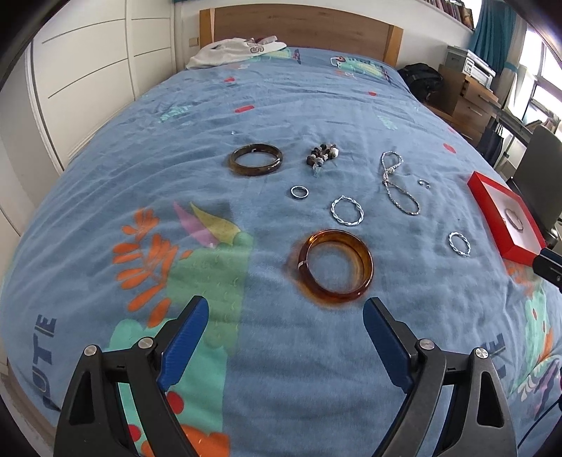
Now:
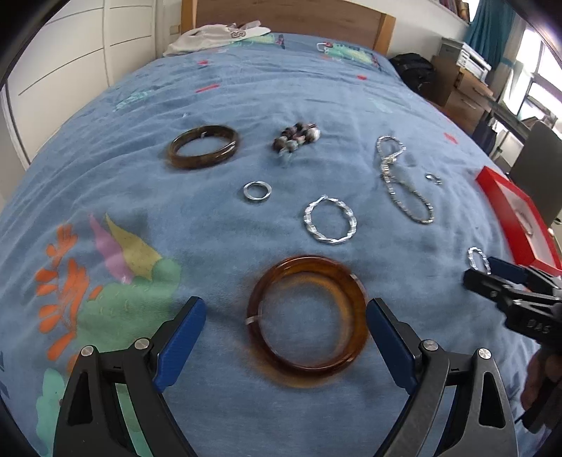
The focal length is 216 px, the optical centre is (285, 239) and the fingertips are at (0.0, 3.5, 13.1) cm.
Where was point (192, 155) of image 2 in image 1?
[252, 166]
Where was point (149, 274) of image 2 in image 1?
[231, 241]
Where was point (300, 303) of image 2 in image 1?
[329, 258]
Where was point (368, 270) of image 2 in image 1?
[371, 241]
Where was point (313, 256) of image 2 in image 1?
[337, 230]
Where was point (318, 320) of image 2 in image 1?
[341, 268]
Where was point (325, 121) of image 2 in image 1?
[342, 141]
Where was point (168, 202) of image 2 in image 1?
[243, 196]
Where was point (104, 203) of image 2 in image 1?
[185, 195]
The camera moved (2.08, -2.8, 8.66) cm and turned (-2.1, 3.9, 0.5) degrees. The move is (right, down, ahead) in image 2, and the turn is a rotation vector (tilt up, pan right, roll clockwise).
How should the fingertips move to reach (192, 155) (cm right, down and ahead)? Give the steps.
Match in image 1: (252, 166)
Lens distortion: too large to triangulate
Depth by eye ≈ 18.2 cm
Right of the camera ≈ -8.9 cm
Down from the camera ≈ -8.0 cm
Offset = (right, down, depth) − fingertips = (-8.9, -8.0, 18.2) − (0.0, 3.5, 13.1) = (-8.9, -11.5, 5.1) cm
Is that point where the fingertips would close? no
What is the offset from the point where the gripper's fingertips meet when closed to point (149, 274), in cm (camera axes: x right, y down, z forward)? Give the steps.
Match in image 1: (231, 241)
Lens distortion: too large to triangulate
Depth by eye ≈ 11.9 cm
Right of the camera ≈ -8.8 cm
Down from the camera ≈ 2.3 cm
Offset = (right, down, depth) − fingertips = (-8.8, 2.3, 11.9) − (0.0, 3.5, 13.1) = (-8.8, -1.2, -1.2) cm
Is that point where the fingertips would close? no
